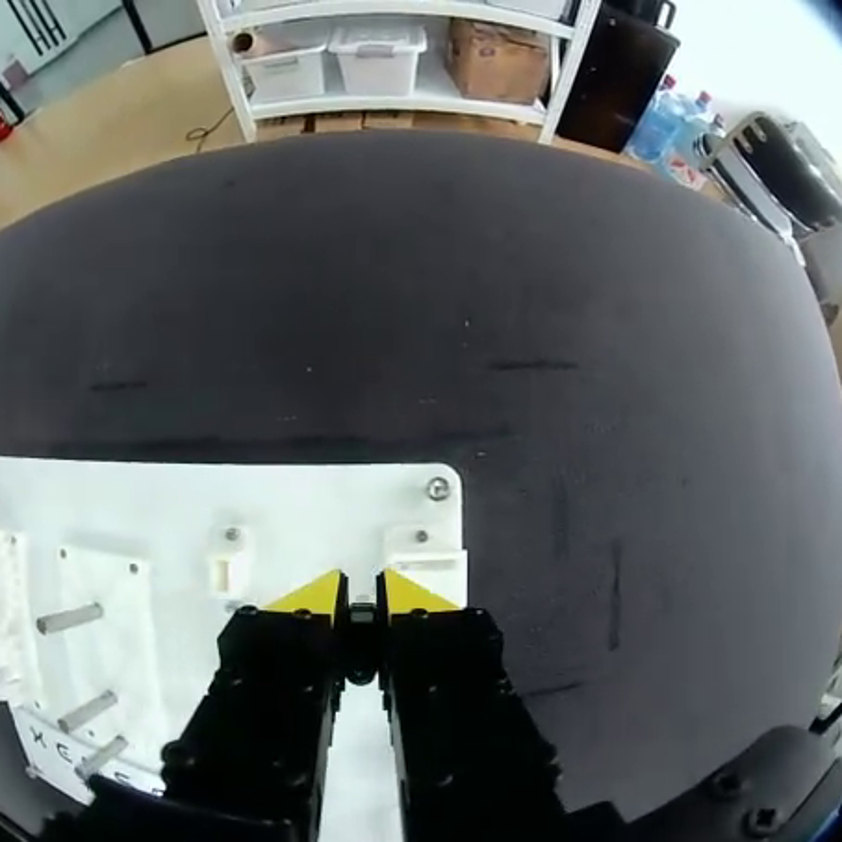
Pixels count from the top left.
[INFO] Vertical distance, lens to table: 0.168 m.
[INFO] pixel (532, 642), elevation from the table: 0.000 m.
